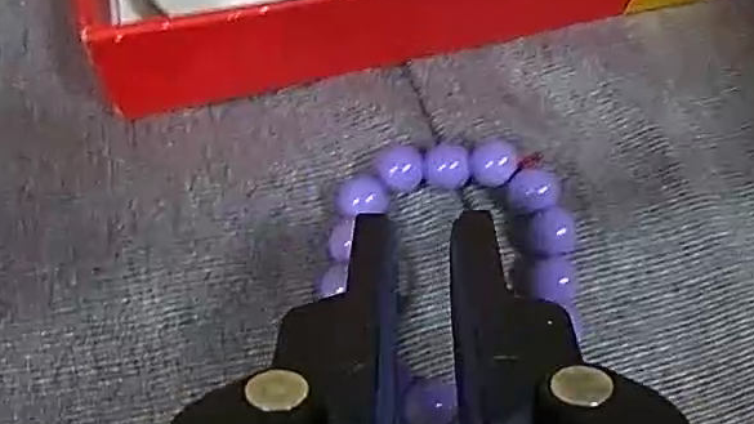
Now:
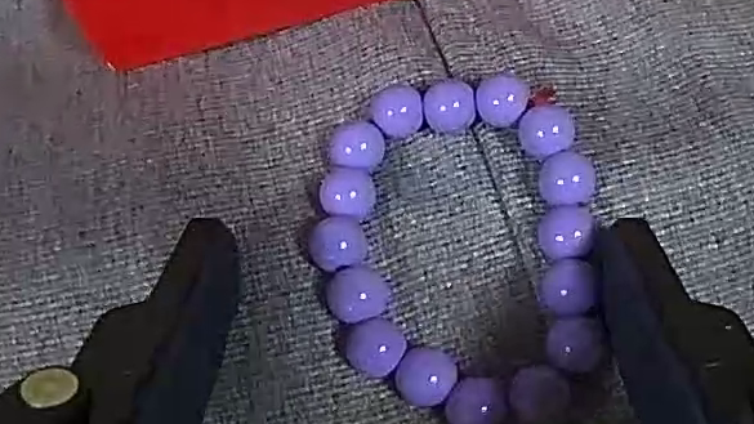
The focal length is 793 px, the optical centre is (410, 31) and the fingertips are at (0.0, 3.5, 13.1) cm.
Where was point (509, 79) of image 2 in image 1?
[501, 143]
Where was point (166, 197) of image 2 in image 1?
[178, 239]
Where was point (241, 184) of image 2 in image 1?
[247, 229]
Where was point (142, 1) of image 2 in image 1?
[155, 56]
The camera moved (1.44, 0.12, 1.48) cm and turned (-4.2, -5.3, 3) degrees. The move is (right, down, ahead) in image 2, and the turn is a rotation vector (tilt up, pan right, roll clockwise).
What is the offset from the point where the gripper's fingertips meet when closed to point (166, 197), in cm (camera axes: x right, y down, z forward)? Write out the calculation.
Match in image 1: (178, 239)
Lens distortion: large, but it mostly cancels out here
Corrected for the turn = (178, 239) rotated by (4.2, 5.3, -3) degrees = (268, 184)
Disparity in x = 268 − 166 = 102 px
Pixels from centre = 268 − 410 = -142 px
Depth = (focal length × move right − pixels from centre × move ahead) ÷ disparity = (793 × 1.44 − (-142) × 1.48) ÷ 102 = (1141.92 − (-210.16)) ÷ 102 = 1352.08 ÷ 102 = 13.3 cm
Right of the camera ≈ -4.3 cm
Down from the camera ≈ 2.9 cm
Offset = (right, down, depth) − fingertips = (-4.3, 2.9, 13.3) − (0.0, 3.5, 13.1) = (-4.3, -0.6, 0.2) cm
Is that point where the fingertips would close? maybe
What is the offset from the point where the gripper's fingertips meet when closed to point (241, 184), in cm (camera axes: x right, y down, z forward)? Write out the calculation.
Match in image 1: (247, 229)
Lens distortion: small
Corrected for the turn = (247, 229) rotated by (4.2, 5.3, -3) degrees = (333, 172)
Disparity in x = 333 − 241 = 92 px
Pixels from centre = 333 − 410 = -77 px
Depth = (focal length × move right − pixels from centre × move ahead) ÷ disparity = (793 × 1.44 − (-77) × 1.48) ÷ 92 = (1141.92 − (-113.96)) ÷ 92 = 1255.88 ÷ 92 = 13.7 cm
Right of the camera = (x − centre x) × depth ÷ focal length = (241 − 410) × 13.7 ÷ 793 = -2.9 cm
Down from the camera = (y − centre y) × depth ÷ focal length = (184 − 31) × 13.7 ÷ 793 = 2.6 cm
Offset = (right, down, depth) − fingertips = (-2.9, 2.6, 13.7) − (0.0, 3.5, 13.1) = (-2.9, -0.9, 0.6) cm
Is that point where the fingertips would close? maybe
